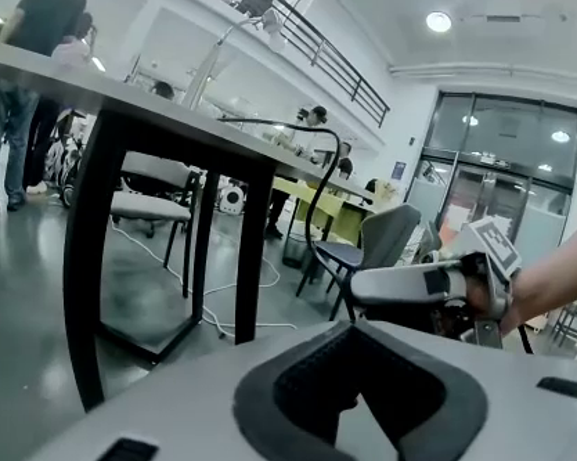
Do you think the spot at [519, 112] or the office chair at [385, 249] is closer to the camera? That would be the office chair at [385, 249].
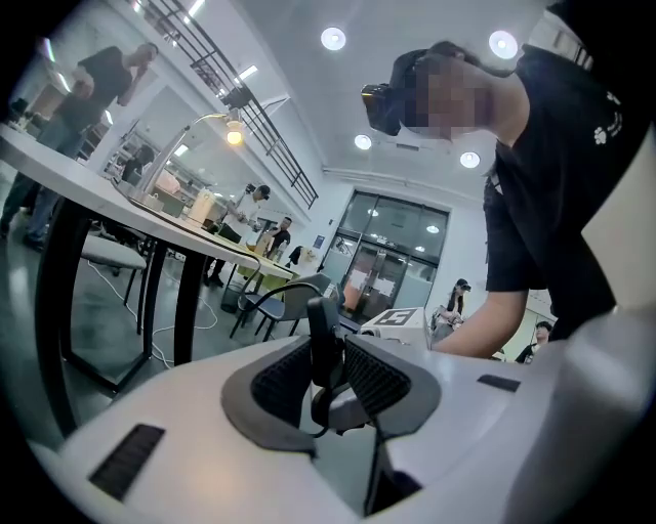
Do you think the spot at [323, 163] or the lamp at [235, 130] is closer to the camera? That would be the lamp at [235, 130].
